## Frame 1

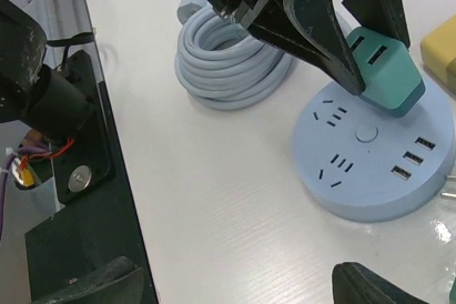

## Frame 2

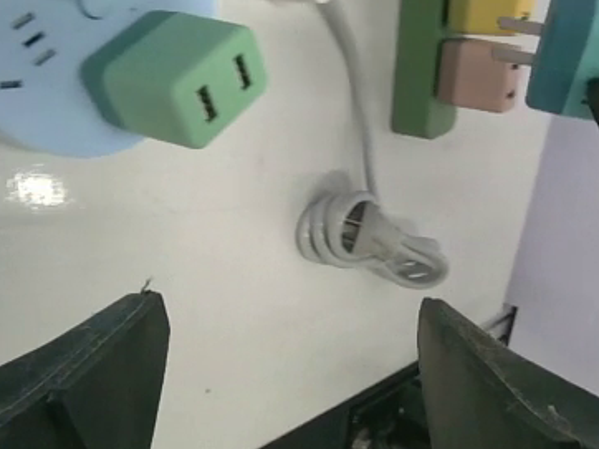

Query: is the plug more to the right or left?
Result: left
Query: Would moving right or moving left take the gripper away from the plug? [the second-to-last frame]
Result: left
